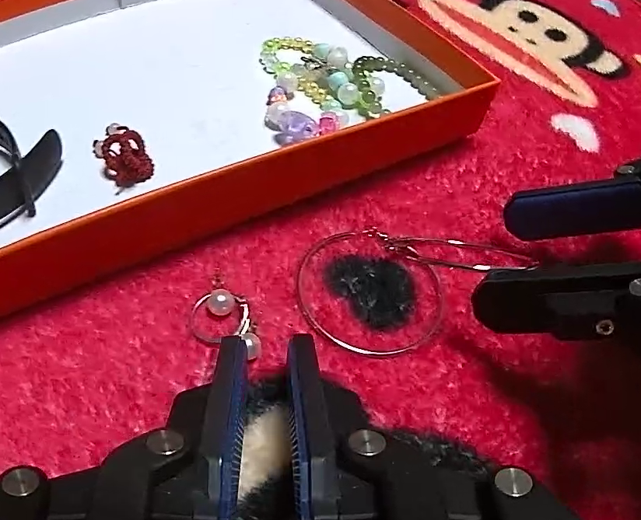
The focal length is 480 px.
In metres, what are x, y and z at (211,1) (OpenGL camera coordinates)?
(-0.073, 0.179, -0.293)

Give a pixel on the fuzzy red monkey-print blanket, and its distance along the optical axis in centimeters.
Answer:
[542, 120], 26.1 centimeters

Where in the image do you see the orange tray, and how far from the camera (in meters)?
[130,228], 0.150 meters

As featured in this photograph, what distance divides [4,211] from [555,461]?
0.232m

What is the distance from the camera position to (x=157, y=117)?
8.52 inches

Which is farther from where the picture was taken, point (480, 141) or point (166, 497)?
point (480, 141)

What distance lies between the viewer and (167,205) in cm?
15.1

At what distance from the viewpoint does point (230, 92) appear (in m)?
0.233

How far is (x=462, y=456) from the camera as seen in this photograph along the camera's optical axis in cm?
14.4

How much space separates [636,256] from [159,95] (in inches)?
10.18

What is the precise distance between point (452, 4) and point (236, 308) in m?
0.318

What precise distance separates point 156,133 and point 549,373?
0.198m

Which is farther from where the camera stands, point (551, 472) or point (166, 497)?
point (551, 472)

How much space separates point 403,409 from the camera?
152 millimetres

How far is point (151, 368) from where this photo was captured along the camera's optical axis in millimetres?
149

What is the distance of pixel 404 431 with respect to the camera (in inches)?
5.80

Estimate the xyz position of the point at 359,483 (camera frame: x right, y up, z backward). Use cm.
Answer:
(0.7, -3.8, -7.6)

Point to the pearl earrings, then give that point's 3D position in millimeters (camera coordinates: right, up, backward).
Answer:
(227, 315), at (-32, -20, -163)

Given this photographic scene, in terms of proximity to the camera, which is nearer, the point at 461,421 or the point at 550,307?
the point at 550,307

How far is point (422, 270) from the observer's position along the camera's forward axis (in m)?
0.186

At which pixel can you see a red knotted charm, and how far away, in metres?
(126, 158), 0.181 metres
